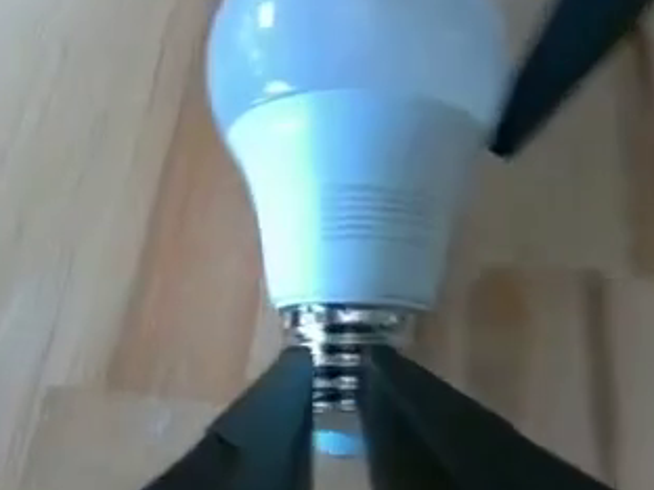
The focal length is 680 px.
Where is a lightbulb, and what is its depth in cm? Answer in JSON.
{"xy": [359, 76], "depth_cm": 11.2}
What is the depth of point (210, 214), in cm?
16.3
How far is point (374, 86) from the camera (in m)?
0.112
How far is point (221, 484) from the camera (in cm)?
6.3
